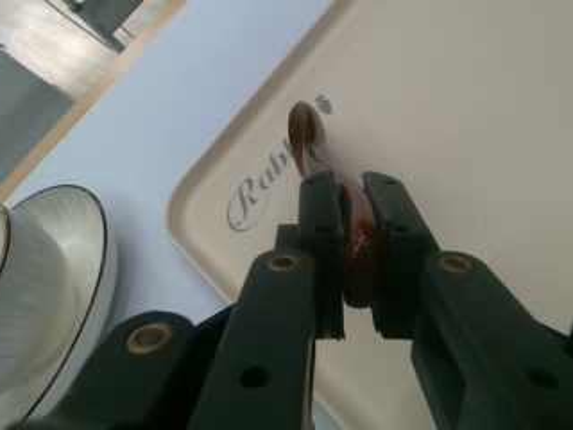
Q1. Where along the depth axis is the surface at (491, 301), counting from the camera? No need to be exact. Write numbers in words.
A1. Six centimetres

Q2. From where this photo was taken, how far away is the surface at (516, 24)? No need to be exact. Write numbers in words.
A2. Twenty centimetres

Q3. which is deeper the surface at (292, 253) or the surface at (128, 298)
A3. The surface at (128, 298)

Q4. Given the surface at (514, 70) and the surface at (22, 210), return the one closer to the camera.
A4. The surface at (514, 70)

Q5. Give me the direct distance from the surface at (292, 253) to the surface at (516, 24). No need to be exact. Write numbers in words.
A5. Twenty-one centimetres

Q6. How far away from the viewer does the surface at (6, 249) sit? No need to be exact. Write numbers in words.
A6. Twenty-one centimetres

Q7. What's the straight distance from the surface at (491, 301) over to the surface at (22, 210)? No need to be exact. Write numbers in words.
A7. Thirty-four centimetres

